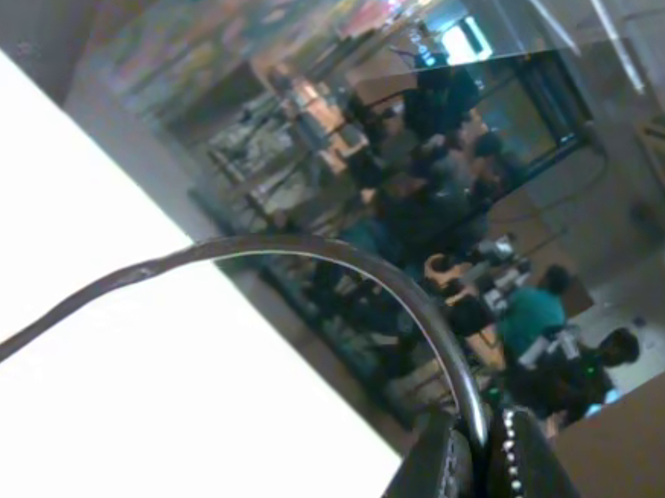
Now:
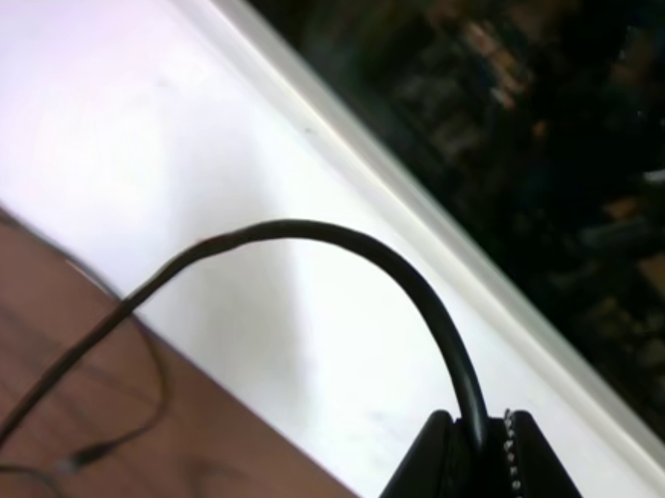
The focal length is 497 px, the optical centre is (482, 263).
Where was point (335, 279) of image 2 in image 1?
[92, 358]
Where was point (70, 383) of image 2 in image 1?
out of view
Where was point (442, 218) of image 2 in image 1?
[230, 293]
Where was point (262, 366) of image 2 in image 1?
out of view
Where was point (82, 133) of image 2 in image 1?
out of view
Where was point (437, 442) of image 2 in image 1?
on the gripper
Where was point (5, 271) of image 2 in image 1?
out of view
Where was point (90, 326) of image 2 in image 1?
out of view
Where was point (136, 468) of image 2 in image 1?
out of view
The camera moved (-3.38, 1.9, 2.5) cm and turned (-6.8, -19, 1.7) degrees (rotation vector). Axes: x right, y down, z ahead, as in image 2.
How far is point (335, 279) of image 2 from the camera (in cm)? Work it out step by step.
Same point in image 1: (92, 358)
Lens distortion: too large to triangulate
Estimated depth ≈ 52.0 cm
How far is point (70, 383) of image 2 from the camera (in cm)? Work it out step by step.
Same point in image 1: out of view, so can't triangulate
Estimated depth ≈ 51.0 cm
